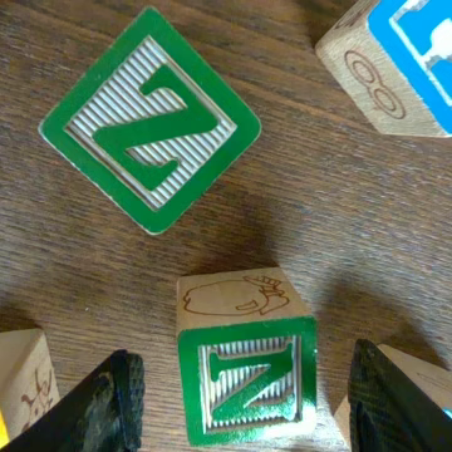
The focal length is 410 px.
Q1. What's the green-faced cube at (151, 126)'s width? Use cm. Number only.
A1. 2.9

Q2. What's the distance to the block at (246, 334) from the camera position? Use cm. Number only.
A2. 8.5

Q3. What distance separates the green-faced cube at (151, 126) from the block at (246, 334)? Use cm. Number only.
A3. 4.6

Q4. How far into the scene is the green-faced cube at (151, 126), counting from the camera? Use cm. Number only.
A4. 7.4

